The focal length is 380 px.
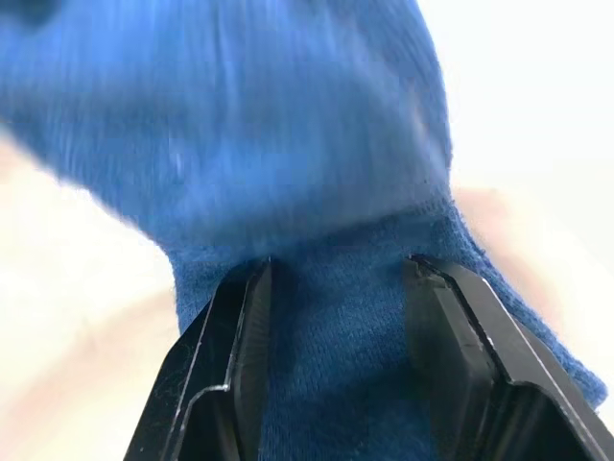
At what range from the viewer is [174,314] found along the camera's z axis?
0.348 feet

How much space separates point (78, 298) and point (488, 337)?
0.361 feet

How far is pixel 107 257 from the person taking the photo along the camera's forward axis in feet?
0.377

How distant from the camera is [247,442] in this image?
65 mm

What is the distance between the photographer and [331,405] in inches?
3.51

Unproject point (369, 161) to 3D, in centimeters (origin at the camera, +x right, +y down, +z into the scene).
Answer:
(1.4, -1.4, 7.9)

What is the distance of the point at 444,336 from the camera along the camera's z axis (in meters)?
0.068

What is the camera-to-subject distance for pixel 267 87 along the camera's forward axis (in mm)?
64

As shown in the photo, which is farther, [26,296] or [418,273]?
[26,296]

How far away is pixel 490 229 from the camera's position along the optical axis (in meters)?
0.109

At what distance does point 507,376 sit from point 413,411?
0.036 m

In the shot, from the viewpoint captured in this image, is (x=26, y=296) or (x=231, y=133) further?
(x=26, y=296)

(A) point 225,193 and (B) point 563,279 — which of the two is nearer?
(A) point 225,193

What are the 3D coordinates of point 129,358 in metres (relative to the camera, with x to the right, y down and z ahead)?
(-0.048, 0.035, 0.103)

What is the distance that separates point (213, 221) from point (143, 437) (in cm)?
4.2

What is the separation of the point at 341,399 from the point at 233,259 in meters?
0.042

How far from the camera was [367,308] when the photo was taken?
9.4cm
